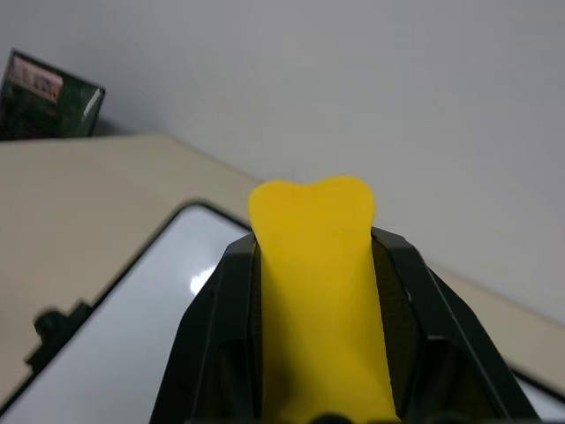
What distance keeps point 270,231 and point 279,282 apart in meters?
0.013

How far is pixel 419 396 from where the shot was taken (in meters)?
0.065

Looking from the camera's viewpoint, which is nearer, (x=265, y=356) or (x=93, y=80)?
(x=265, y=356)

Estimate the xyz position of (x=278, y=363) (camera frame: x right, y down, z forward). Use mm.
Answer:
(0, 36, 82)

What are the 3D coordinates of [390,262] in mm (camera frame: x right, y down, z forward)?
(26, 12, 79)

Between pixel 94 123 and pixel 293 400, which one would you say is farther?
pixel 94 123

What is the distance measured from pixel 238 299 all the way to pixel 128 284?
0.110m

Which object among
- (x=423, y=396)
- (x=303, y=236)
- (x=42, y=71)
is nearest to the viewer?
(x=423, y=396)

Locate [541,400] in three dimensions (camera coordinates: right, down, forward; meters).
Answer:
(0.093, 0.067, 0.121)

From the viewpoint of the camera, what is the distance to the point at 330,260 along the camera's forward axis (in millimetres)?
86

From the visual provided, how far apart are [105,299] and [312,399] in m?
0.116

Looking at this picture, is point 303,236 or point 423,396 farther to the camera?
point 303,236

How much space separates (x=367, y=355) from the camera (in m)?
0.078

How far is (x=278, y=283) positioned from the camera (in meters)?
0.086

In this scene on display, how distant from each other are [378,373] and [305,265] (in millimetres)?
29

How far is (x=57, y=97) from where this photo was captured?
78.4cm

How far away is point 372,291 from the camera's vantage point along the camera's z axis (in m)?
0.084

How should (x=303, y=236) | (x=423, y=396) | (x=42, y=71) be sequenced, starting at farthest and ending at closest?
1. (x=42, y=71)
2. (x=303, y=236)
3. (x=423, y=396)

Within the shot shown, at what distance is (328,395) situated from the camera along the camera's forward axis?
0.077 meters

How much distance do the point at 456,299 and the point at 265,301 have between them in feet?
0.140

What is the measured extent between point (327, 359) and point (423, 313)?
0.088 feet

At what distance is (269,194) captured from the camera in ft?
0.309

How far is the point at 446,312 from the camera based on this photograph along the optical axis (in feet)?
0.212
